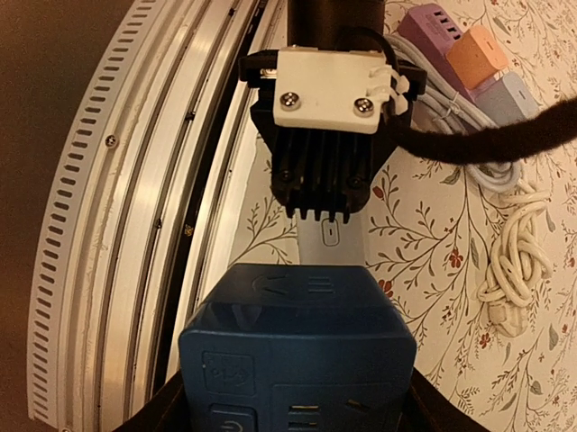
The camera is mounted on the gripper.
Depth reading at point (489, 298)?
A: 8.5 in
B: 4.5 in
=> A
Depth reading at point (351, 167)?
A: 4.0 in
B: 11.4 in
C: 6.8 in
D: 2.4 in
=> A
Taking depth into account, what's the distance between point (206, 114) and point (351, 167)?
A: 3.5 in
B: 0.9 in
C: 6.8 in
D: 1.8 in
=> C
